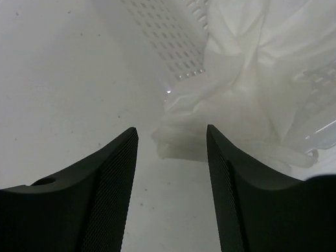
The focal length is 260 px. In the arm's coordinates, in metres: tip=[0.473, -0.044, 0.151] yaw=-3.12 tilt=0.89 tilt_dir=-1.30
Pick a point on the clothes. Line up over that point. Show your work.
Clothes: at (276, 38)
Where the gripper would land: (209, 114)
Gap right in the picture ≈ 0.065 m
Gap up in the picture ≈ 0.071 m
Picture right, in the arm's axes = (cos(yaw), sin(yaw)) = (cos(-3.12), sin(-3.12)) = (-1.000, -0.022)
Picture up, in the arm's axes = (-sin(yaw), cos(yaw)) = (0.022, -1.000)
Move = gap right × picture right + gap up × picture up = 0.065 × (-1.000, -0.022) + 0.071 × (0.022, -1.000) = (-0.063, -0.072) m
Target = tip + move = (0.473, -0.044) + (-0.063, -0.072) = (0.410, -0.116) m
Distance to move = √((-0.063)² + (-0.072)²) = 0.096 m
Already lined up (within 0.02 m)? 0.096 ≥ 0.02, so no
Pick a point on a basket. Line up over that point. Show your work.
Basket: at (145, 6)
Where the gripper would land: (209, 114)
Gap right in the picture ≈ -0.041 m
Gap up in the picture ≈ 0.096 m
Picture right, in the arm's axes = (cos(yaw), sin(yaw)) = (cos(-3.12), sin(-3.12)) = (-1.000, -0.022)
Picture up, in the arm's axes = (-sin(yaw), cos(yaw)) = (0.022, -1.000)
Move = gap right × picture right + gap up × picture up = -0.041 × (-1.000, -0.022) + 0.096 × (0.022, -1.000) = (0.043, -0.095) m
Target = tip + move = (0.473, -0.044) + (0.043, -0.095) = (0.516, -0.139) m
Distance to move = √(0.043² + (-0.095)²) = 0.104 m
Already lined up (within 0.02 m)? 0.104 ≥ 0.02, so no
